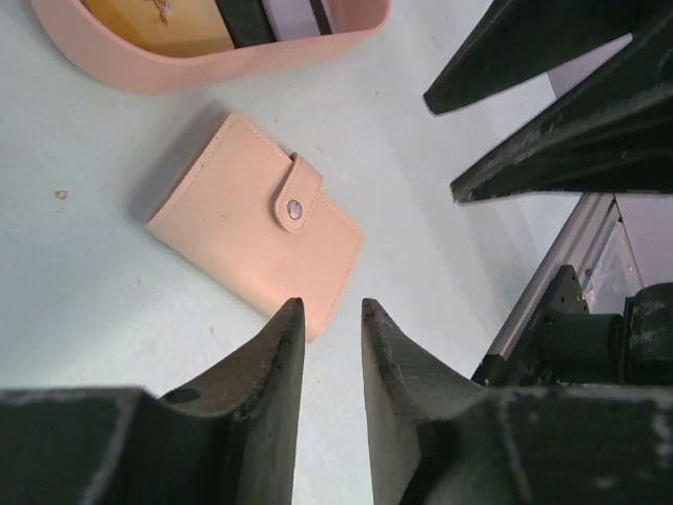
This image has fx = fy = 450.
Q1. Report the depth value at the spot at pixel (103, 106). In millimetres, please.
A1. 196 mm.

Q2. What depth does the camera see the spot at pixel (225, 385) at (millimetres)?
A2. 79 mm.

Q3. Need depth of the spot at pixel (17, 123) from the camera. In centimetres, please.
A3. 17.4 cm.

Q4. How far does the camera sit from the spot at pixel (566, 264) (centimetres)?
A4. 48.5 cm.

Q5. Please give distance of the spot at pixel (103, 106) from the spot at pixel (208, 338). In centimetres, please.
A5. 11.4 cm.

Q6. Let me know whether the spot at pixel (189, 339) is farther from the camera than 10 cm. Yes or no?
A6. Yes.

